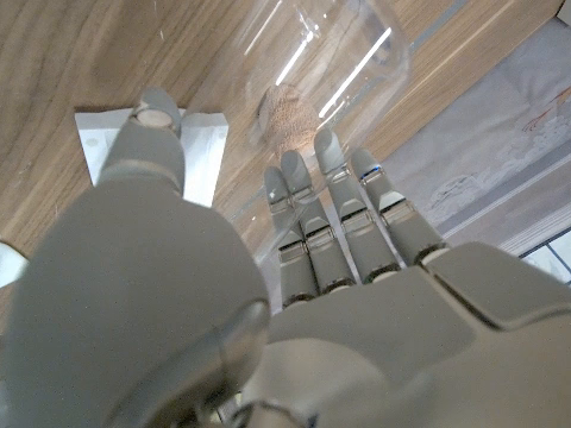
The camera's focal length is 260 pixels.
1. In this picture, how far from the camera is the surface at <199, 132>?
About 25.1 cm.
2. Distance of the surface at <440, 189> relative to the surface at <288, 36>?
About 44.3 cm apart.
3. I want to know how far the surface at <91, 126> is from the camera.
It's roughly 20.4 cm from the lens.
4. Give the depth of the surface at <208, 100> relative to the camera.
The camera is 25.8 cm from the surface at <208, 100>.
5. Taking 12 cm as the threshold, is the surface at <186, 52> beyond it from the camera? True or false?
True
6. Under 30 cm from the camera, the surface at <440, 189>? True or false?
False
